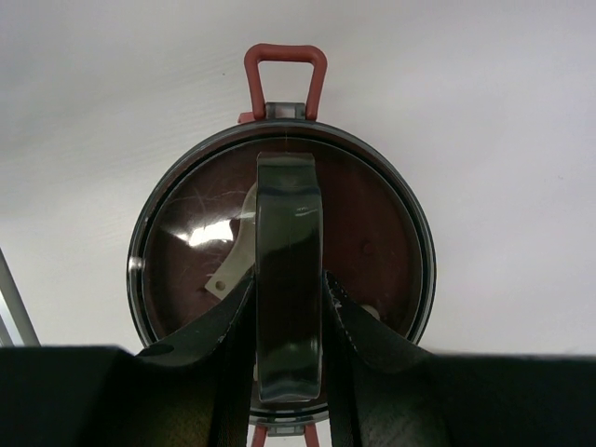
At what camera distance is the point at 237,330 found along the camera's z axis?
0.09 metres

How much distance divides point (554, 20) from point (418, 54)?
0.13 meters

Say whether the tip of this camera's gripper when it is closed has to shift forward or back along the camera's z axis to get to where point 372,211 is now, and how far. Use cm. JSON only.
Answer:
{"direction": "forward", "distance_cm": 2.7}

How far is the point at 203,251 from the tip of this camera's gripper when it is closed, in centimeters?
5.0

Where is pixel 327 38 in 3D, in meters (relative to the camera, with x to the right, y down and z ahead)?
(0.026, -0.169, 0.325)

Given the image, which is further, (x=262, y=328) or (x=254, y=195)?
(x=254, y=195)

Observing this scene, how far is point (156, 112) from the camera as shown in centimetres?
32.2

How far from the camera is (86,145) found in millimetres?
321

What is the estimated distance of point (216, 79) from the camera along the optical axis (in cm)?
32.3

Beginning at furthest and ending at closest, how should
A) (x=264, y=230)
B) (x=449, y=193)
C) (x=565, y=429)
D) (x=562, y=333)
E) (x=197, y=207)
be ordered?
(x=562, y=333) > (x=449, y=193) > (x=197, y=207) > (x=264, y=230) > (x=565, y=429)

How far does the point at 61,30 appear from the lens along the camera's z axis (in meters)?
0.31

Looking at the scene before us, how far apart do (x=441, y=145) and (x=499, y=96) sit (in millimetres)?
72

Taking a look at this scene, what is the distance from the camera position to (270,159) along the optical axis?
15.1cm

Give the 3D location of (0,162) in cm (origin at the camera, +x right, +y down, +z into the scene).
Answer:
(-26.2, -5.7, 31.8)

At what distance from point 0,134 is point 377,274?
1.127 feet

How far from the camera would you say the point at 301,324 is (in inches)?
5.18

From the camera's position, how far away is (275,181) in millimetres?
138

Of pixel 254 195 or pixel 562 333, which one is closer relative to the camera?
pixel 254 195

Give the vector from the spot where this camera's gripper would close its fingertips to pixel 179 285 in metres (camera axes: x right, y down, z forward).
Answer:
(-0.054, 0.008, 0.027)

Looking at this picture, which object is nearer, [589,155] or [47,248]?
[47,248]

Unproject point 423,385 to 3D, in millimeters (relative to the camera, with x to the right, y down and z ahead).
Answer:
(13, 17, 39)

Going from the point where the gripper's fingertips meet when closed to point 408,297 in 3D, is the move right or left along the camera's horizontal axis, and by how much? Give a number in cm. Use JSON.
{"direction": "right", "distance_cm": 5.9}

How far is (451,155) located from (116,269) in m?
0.33

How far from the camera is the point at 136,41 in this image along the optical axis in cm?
31.4

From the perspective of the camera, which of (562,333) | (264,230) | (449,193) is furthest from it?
(562,333)

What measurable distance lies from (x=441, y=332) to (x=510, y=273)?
9.2 centimetres

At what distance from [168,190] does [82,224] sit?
0.22m
